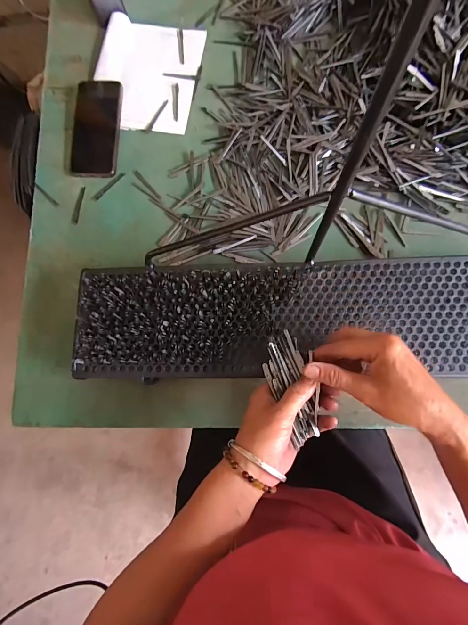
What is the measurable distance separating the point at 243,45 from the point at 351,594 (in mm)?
726

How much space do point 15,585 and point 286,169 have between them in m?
1.471

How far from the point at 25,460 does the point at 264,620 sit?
1144 mm

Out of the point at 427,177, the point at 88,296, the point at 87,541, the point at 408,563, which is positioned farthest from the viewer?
the point at 87,541

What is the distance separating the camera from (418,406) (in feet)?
0.864

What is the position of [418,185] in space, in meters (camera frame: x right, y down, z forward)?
(0.267, -0.184, 0.451)

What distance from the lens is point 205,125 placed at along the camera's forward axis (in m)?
0.513

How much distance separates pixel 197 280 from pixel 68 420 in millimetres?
287

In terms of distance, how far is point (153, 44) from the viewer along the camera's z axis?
0.538m

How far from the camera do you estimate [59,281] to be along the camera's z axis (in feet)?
1.586

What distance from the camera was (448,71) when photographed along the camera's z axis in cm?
42.9

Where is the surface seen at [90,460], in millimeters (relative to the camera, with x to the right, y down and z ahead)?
(-477, 491, 1035)

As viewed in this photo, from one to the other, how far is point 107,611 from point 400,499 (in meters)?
0.361

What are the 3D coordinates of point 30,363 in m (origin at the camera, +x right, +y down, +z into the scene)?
(-0.310, 0.077, 0.473)

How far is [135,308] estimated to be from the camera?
387 mm

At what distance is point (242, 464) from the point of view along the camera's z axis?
28.6 centimetres

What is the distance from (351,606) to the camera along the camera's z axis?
0.709 feet

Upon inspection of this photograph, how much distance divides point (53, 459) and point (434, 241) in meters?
1.235

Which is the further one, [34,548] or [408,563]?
[34,548]

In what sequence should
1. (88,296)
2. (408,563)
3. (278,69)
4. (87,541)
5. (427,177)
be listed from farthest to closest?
(87,541)
(278,69)
(427,177)
(88,296)
(408,563)

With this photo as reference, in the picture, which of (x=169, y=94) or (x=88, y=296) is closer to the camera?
(x=88, y=296)

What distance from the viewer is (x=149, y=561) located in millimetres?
287

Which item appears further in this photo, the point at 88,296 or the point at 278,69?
the point at 278,69
